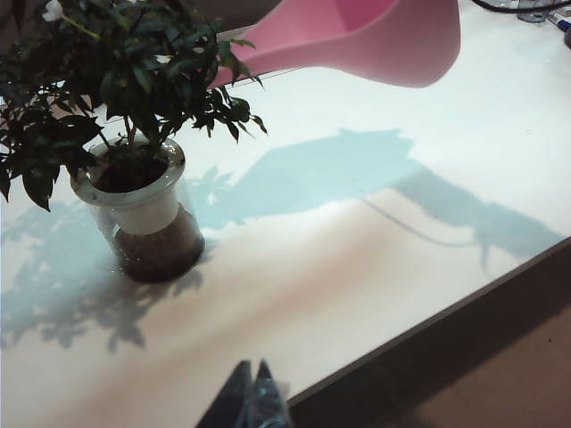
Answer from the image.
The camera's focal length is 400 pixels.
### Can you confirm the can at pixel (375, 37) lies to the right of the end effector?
Yes.

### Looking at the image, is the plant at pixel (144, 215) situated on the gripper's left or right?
left

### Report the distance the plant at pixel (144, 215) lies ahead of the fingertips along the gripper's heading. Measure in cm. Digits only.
29.2

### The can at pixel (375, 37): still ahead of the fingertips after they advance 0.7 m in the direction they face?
No.

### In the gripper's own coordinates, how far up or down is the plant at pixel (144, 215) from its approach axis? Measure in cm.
down 11.9

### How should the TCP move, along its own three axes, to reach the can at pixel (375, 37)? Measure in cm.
right 8.3; up 4.1; forward 35.2

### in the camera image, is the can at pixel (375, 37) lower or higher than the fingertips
Higher.

